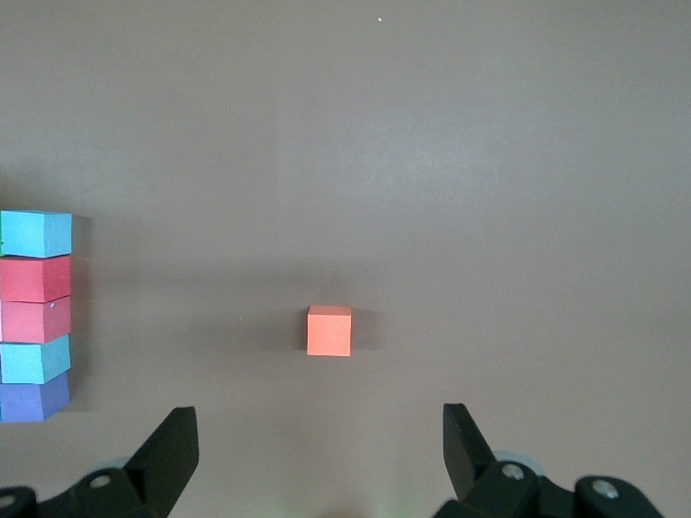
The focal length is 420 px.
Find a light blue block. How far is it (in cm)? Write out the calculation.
Position in the image: (39, 234)
Opposite edges: (36, 212), (36, 257)
Size in the image = 257 − 212 = 45 px
Real size ≈ 6.3 cm
Depth = focal length × real size / size in the image = 420 × 6.3 / 45 = 58.8 cm
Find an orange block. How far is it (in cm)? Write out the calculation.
Position in the image: (327, 321)
Opposite edges: (329, 305), (329, 355)
Size in the image = 355 − 305 = 50 px
Real size ≈ 7.3 cm
Depth = focal length × real size / size in the image = 420 × 7.3 / 50 = 61.3 cm
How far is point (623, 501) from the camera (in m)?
0.09
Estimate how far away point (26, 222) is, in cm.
56.9
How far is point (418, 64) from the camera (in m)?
0.60
